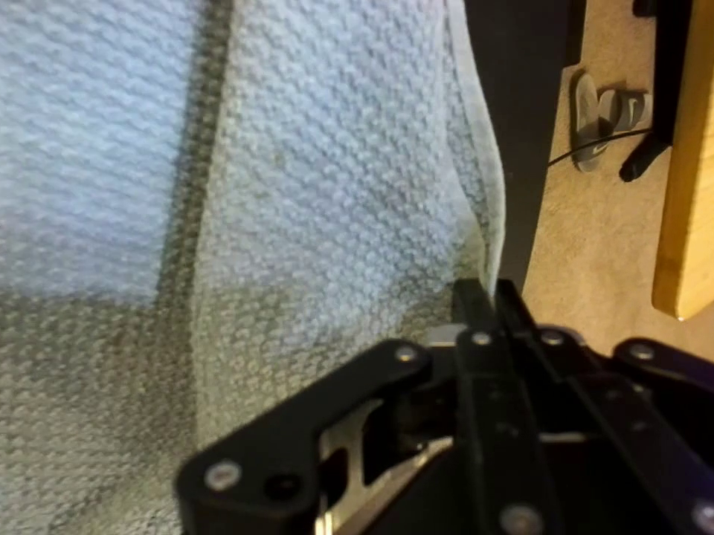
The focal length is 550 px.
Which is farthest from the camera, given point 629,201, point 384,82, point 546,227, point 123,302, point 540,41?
point 629,201

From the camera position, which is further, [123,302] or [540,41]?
[540,41]

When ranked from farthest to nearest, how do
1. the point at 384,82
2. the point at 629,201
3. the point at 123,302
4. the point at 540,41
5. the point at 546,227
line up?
the point at 629,201, the point at 546,227, the point at 540,41, the point at 123,302, the point at 384,82

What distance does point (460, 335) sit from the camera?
130 mm

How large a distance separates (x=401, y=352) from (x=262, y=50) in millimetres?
79

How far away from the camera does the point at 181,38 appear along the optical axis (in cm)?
14.0

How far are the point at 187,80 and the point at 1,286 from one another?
2.78 inches

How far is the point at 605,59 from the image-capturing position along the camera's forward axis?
1.358 meters

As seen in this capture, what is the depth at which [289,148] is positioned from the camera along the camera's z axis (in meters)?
0.143

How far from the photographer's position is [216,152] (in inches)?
5.65

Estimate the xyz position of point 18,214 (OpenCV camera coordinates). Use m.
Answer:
(-0.083, -0.013, 0.140)

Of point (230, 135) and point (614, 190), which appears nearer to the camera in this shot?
point (230, 135)

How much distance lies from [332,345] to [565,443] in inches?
3.35

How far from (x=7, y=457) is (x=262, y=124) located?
4.69 inches

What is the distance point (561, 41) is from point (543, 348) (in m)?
0.180

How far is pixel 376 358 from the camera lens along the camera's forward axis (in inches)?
4.65

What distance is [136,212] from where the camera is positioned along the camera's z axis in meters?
0.151

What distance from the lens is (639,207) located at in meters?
1.737

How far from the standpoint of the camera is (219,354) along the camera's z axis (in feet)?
0.534

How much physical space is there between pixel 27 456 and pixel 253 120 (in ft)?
0.387

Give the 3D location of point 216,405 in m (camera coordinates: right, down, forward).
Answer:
(-0.043, 0.042, 0.170)

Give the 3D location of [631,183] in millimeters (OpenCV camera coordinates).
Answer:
(856, -261, 1652)
